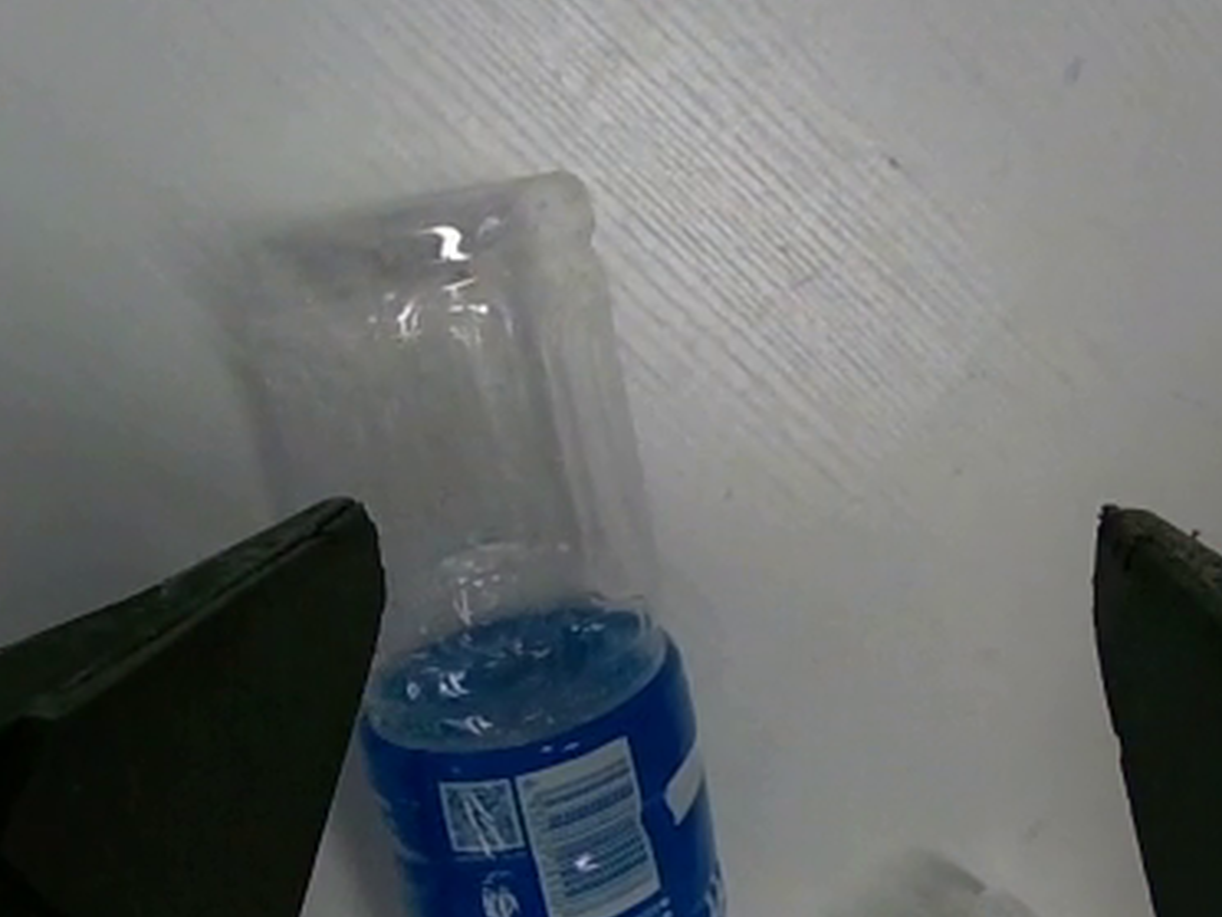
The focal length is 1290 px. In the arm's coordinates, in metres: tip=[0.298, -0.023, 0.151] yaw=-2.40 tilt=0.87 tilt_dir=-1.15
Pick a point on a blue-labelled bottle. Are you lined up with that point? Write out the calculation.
Blue-labelled bottle: at (441, 353)
Where the gripper would land if it went straight down: (536, 423)
Gap right in the picture ≈ -0.020 m
Gap up in the picture ≈ 0.015 m
Picture right, in the arm's axes = (cos(yaw), sin(yaw)) = (cos(-2.40), sin(-2.40)) = (-0.737, -0.675)
Picture up, in the arm's axes = (-sin(yaw), cos(yaw)) = (0.675, -0.737)
Move = gap right × picture right + gap up × picture up = -0.020 × (-0.737, -0.675) + 0.015 × (0.675, -0.737) = (0.025, 0.002) m
Target = tip + move = (0.298, -0.023) + (0.025, 0.002) = (0.323, -0.021) m
Distance to move = √(0.025² + 0.002²) = 0.025 m
Lined up (within 0.02 m)? 0.025 ≥ 0.02, so no
